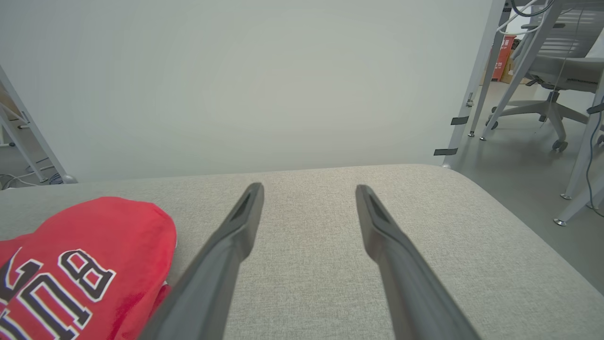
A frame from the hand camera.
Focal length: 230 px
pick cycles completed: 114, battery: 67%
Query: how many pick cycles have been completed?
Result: 114 pick cycles
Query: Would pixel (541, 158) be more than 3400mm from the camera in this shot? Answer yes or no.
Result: No.
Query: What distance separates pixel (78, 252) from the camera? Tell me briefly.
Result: The camera is 205mm from pixel (78, 252).
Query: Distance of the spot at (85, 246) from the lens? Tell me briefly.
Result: Around 214mm.
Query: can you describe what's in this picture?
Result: two gripper fingers reach over a pale, speckled surface with a red fabric item with dark, white-edged lettering at the left, a plain pale panel behind, and an office chair off to the right.
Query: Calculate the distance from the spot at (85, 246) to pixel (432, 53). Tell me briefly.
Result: Just about 699mm.
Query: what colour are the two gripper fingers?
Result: the gripper fingers are grey.
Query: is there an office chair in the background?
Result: yes, on the right
